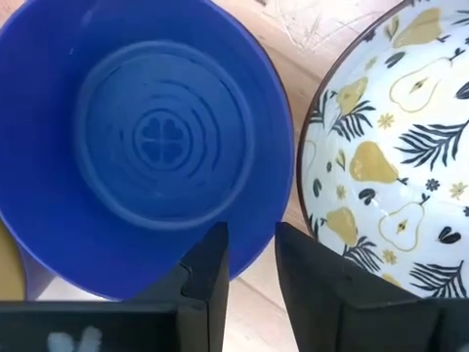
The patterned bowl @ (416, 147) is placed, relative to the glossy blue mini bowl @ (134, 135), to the right in this shot.
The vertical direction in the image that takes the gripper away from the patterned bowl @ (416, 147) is down.
